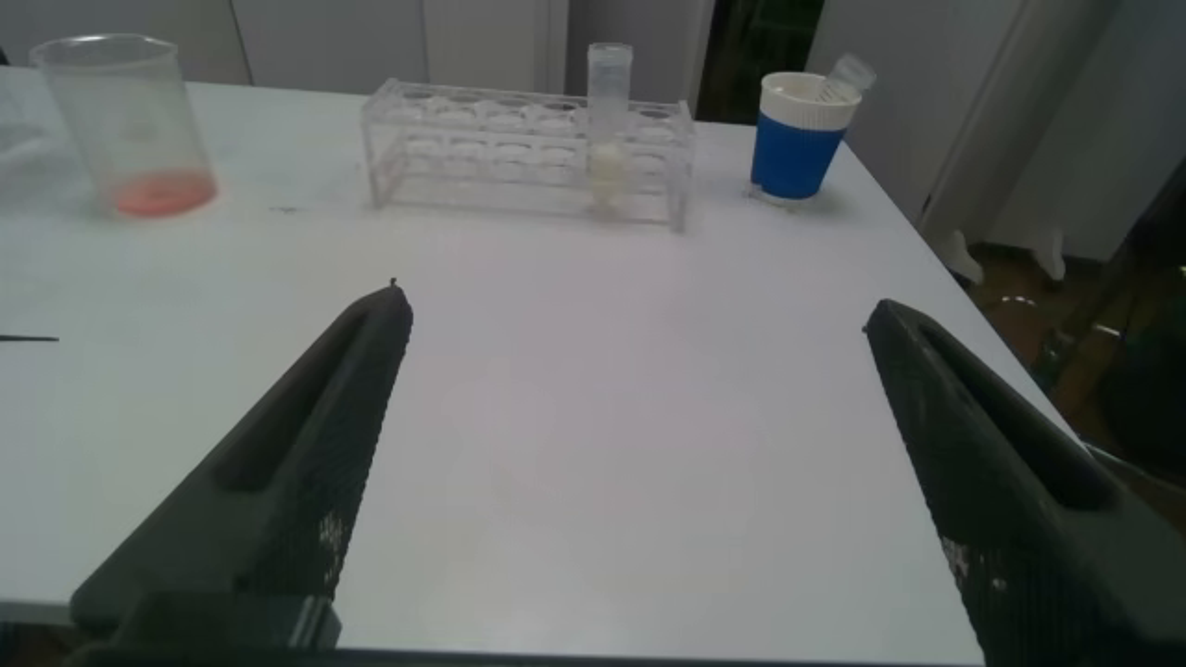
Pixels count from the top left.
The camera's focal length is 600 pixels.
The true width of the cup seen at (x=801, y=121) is 6.3 cm.
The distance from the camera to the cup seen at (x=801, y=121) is 45.5 cm.
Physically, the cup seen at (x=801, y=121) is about 10.2 cm in length.
